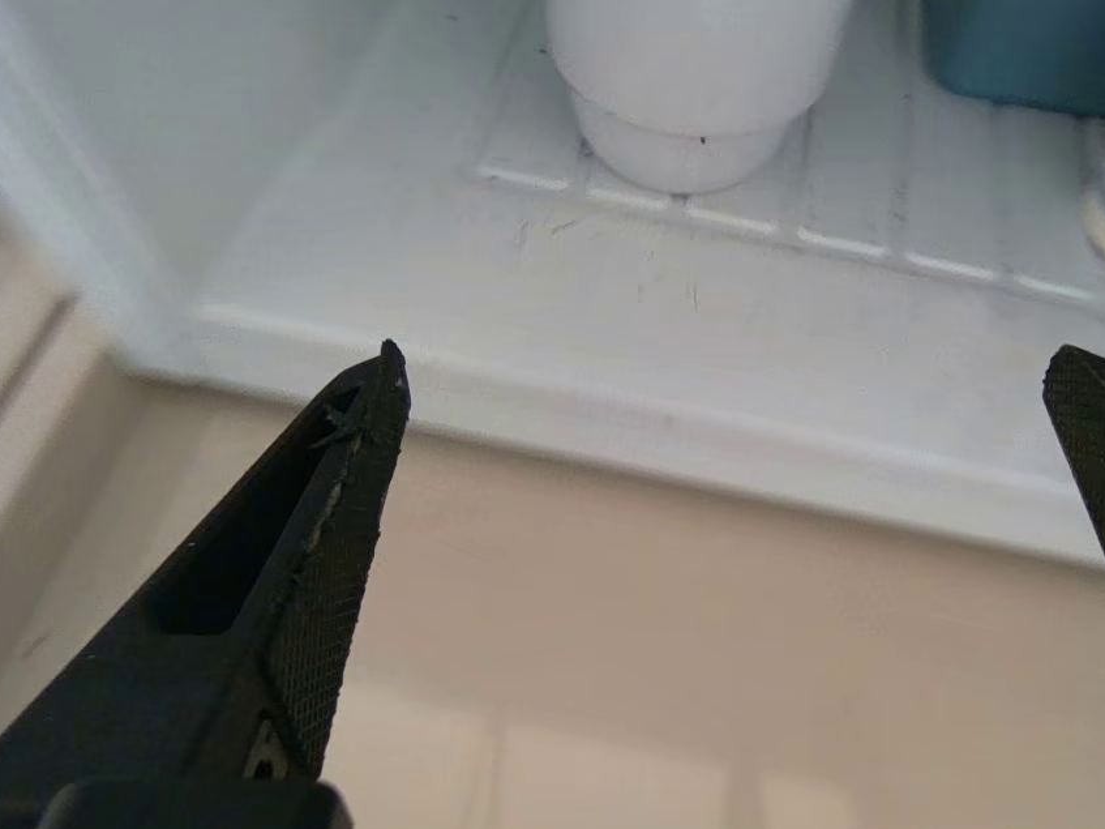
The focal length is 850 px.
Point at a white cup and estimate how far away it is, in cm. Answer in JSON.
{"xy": [696, 30], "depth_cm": 20.1}
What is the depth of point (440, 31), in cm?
26.6
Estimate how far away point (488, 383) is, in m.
0.222
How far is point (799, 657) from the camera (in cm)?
23.4
